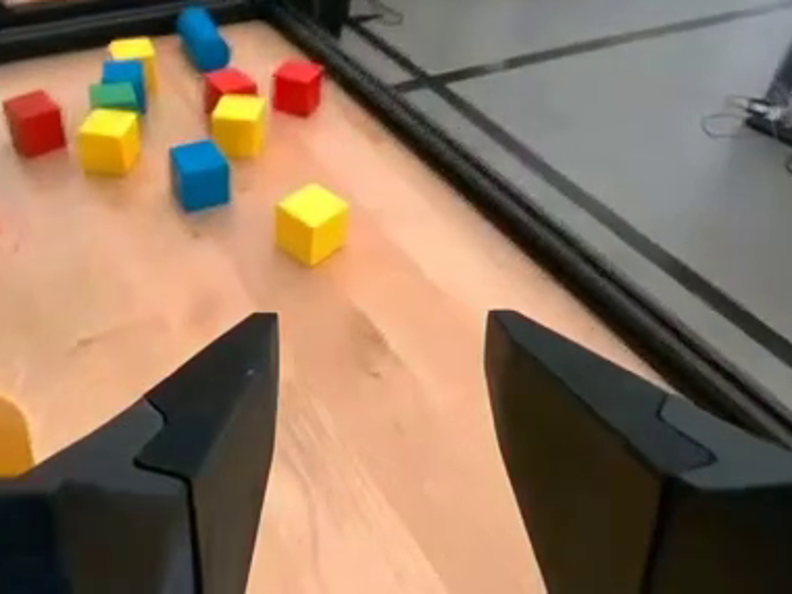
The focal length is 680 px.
For the blue block near (201, 174), the width is 3.4 centimetres.
Between the blue block near (201, 174) and the cyan block near (124, 71), the one more in the foreground is the blue block.
The real-world width of the yellow block near (313, 209) is close to 4.3 centimetres.
The yellow block near (313, 209) lies at roughly 37.4 centimetres from the camera.
